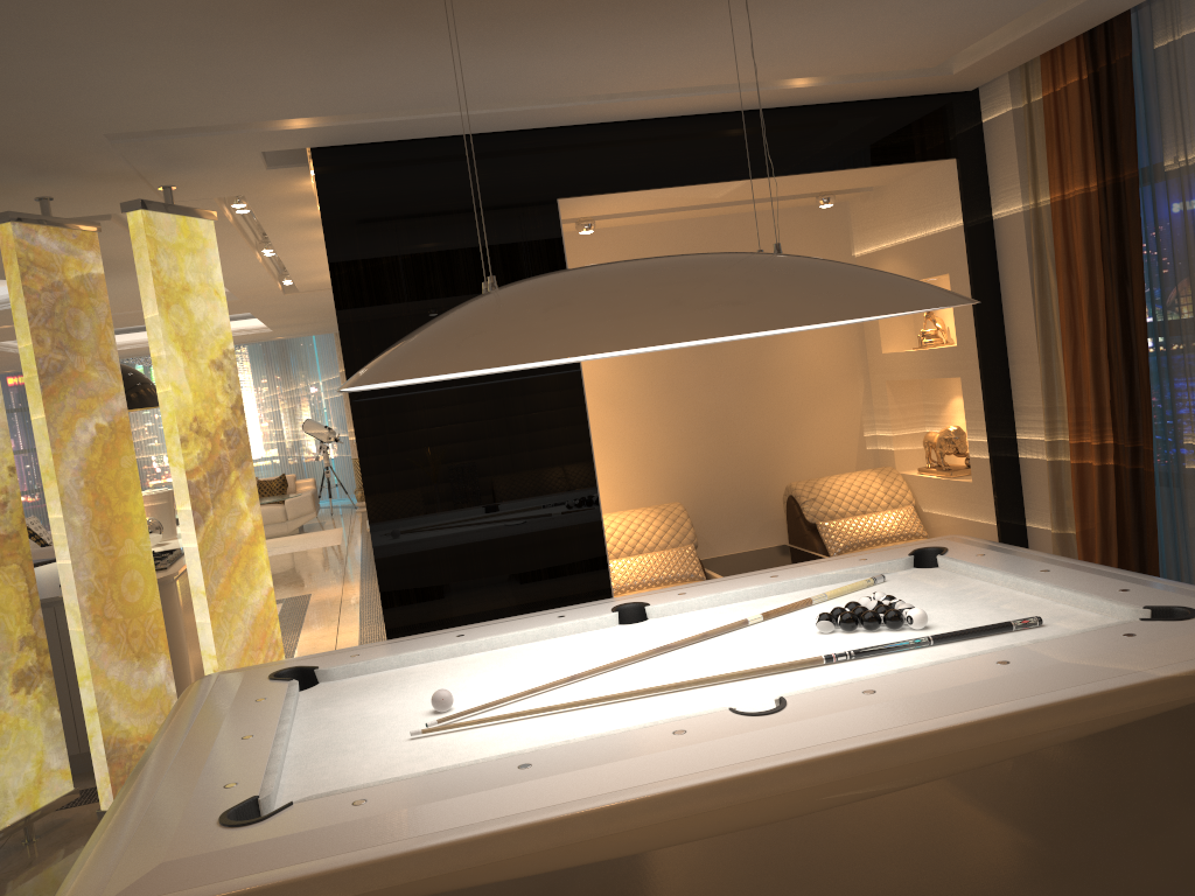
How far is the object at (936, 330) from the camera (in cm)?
549.8
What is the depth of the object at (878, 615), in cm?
284.7
